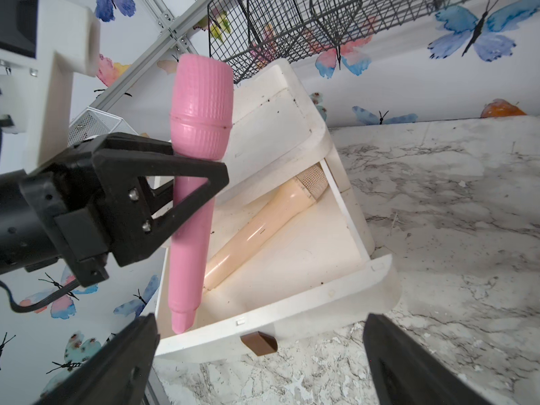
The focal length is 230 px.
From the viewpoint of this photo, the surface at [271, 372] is 378 millimetres away.
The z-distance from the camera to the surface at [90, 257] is 115 millimetres.
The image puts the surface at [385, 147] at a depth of 520 millimetres.
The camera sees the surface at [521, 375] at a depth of 262 millimetres.
